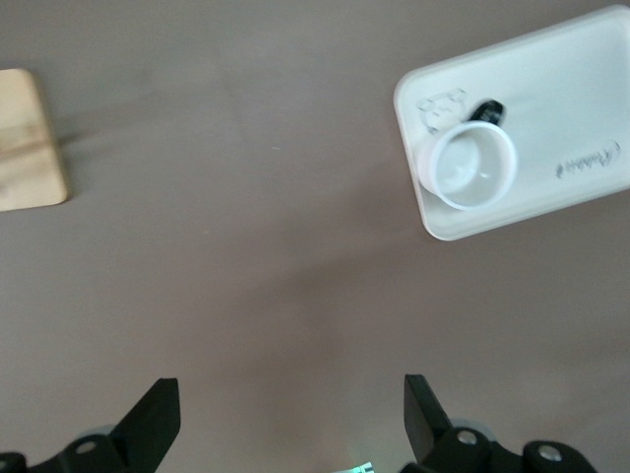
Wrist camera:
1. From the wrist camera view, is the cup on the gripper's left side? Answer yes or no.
no
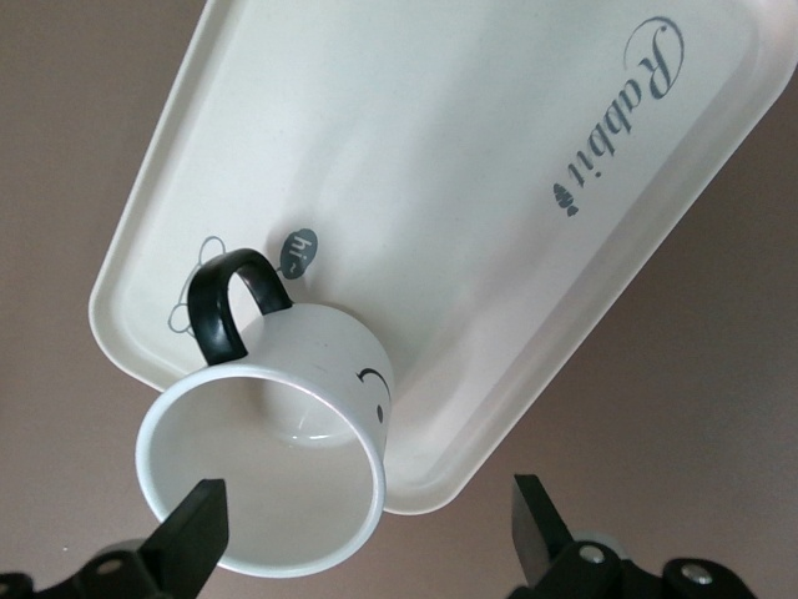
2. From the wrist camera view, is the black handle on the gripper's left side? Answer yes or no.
yes
